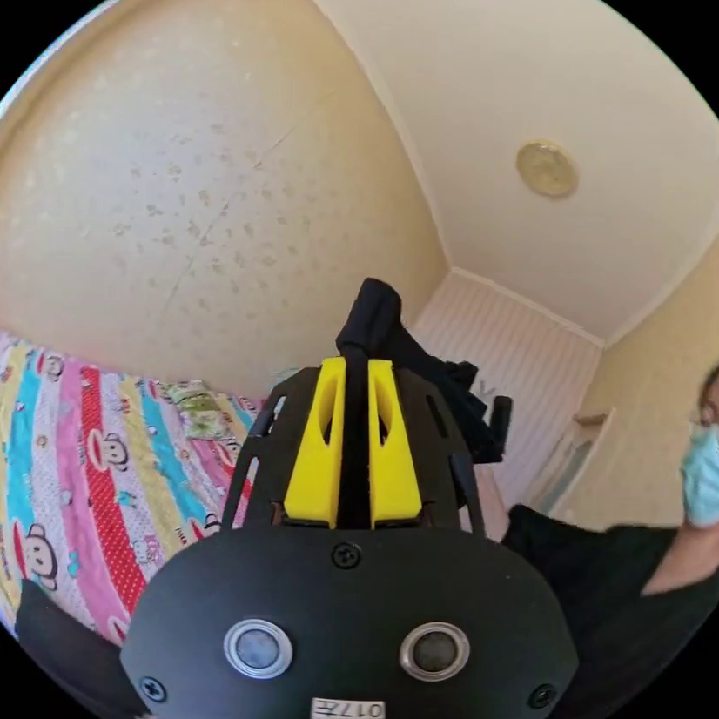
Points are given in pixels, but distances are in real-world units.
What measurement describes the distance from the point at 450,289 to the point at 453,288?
0.097 ft

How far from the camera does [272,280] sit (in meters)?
1.235

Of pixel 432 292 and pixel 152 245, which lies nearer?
pixel 152 245

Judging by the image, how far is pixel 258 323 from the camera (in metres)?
1.303

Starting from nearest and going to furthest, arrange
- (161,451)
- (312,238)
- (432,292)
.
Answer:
(161,451), (312,238), (432,292)

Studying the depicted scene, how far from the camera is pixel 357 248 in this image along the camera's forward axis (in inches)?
59.26

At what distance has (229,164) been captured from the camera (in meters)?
0.785

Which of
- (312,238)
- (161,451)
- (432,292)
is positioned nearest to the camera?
(161,451)

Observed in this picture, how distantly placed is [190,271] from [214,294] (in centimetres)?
17.2

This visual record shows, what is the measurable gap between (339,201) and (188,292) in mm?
944

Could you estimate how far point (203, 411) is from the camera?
1.039 meters

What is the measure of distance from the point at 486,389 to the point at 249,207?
2.363m

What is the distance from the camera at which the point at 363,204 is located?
135.1cm

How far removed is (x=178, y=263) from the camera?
862mm

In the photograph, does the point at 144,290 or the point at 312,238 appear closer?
the point at 144,290

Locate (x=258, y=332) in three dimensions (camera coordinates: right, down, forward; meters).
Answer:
(-0.570, -0.158, 1.328)

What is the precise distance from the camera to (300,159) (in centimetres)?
97.7

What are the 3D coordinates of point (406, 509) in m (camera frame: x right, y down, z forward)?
(0.013, 0.042, 0.062)

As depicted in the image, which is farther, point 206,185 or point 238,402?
point 238,402

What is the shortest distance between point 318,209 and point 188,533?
153.7 cm

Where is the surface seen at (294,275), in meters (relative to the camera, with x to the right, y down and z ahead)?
(-0.362, -0.472, 1.312)

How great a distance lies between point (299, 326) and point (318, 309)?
16.6 cm

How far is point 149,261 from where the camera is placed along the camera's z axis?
2.491 feet
